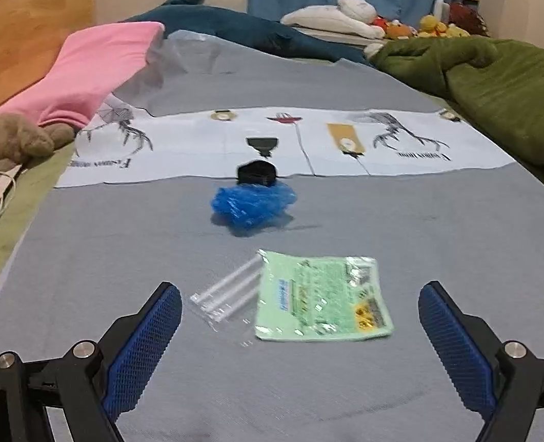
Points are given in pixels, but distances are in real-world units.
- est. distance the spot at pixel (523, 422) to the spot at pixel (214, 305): 27.0 cm
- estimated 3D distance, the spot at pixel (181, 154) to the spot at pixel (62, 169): 22.5 cm
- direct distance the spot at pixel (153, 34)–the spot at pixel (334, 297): 98.9 cm
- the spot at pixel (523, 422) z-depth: 4.0 cm
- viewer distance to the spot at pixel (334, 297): 29.5 cm
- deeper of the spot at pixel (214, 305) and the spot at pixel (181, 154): the spot at pixel (181, 154)
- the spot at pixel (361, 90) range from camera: 86.9 cm
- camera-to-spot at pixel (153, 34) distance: 85.1 cm
